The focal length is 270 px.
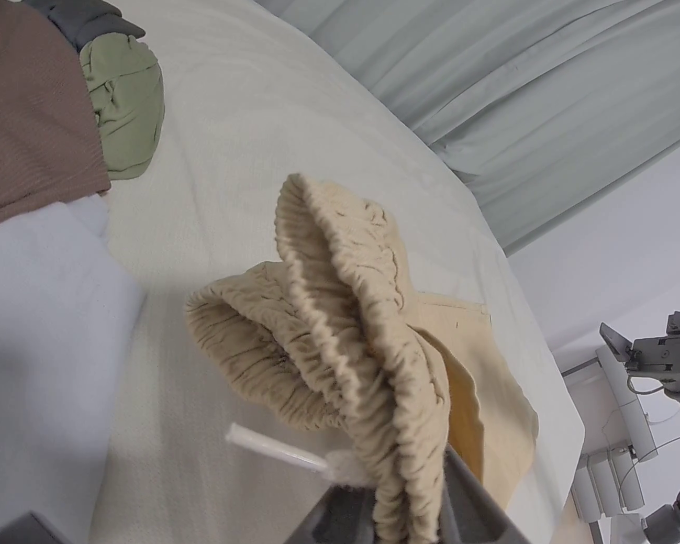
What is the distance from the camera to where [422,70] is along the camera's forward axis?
0.99m

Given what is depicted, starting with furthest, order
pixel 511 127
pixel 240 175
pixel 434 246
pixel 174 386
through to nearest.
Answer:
1. pixel 511 127
2. pixel 434 246
3. pixel 240 175
4. pixel 174 386

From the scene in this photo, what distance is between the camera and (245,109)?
0.30 meters

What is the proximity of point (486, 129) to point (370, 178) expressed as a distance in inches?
44.47

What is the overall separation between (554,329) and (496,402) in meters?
1.95

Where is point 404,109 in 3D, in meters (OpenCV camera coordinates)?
(0.266, -0.759, 1.146)

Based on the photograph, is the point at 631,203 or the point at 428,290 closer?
the point at 428,290

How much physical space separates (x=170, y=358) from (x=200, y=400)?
27 millimetres

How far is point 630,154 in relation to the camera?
43.57 inches

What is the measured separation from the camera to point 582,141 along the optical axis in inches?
44.24

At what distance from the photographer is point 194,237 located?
183 mm

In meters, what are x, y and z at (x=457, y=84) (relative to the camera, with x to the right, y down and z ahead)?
(0.481, -0.868, 1.026)

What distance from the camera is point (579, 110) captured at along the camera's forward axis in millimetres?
979

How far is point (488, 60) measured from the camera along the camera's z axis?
91.8cm

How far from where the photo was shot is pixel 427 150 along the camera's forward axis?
117.0cm

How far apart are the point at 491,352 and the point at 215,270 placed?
375 mm

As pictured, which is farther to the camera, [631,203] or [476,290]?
[631,203]

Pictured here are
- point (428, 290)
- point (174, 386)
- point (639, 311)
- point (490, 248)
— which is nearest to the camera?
point (174, 386)

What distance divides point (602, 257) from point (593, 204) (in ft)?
1.39

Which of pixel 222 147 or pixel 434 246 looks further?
pixel 434 246

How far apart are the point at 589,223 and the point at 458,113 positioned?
4.609 ft

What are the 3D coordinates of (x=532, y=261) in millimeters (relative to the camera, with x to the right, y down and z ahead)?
(1493, -119, 1802)

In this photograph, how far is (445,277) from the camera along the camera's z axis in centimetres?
42.9
